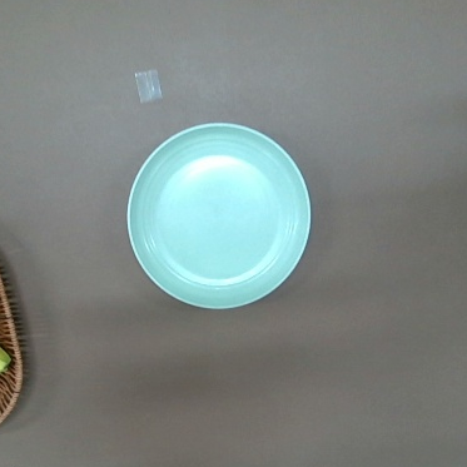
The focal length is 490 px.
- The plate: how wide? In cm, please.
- 19.9 cm
